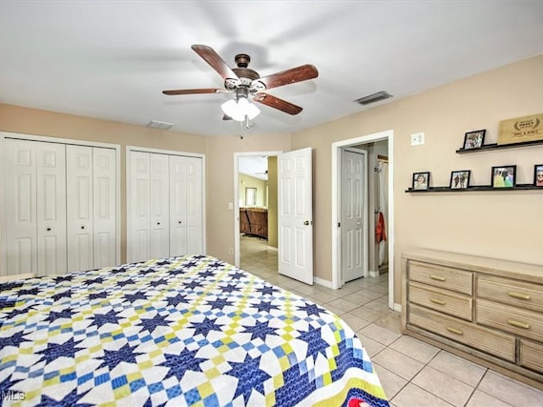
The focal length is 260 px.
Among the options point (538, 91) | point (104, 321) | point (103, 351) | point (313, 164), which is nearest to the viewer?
point (103, 351)

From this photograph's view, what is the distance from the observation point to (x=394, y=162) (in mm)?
3001

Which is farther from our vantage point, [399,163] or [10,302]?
[399,163]

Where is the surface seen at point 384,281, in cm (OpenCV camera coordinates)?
(177, 123, 409)

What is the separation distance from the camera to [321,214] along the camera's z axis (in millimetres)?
3949

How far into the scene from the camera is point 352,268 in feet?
13.5

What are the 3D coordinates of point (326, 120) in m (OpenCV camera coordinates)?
(0.80, -1.20, 3.72)

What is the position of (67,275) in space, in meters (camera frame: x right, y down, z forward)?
(-1.66, 0.59, 2.03)

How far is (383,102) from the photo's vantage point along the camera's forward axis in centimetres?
302

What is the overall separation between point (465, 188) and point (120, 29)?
3.04 meters

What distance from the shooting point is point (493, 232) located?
2283mm

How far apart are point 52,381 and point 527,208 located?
3.13 meters

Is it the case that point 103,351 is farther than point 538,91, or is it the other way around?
point 538,91

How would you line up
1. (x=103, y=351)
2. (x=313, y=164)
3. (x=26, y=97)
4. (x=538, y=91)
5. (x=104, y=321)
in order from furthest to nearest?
(x=313, y=164)
(x=26, y=97)
(x=538, y=91)
(x=104, y=321)
(x=103, y=351)

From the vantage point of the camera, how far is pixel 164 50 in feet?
6.25

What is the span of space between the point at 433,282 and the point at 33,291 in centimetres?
309

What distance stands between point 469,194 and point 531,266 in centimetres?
72

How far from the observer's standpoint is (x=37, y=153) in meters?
3.10

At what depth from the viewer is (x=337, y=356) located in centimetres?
124

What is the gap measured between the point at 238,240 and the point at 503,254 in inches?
136

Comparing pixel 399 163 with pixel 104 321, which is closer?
pixel 104 321

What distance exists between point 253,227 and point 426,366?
7.06 metres

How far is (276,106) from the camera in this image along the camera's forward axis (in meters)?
2.14
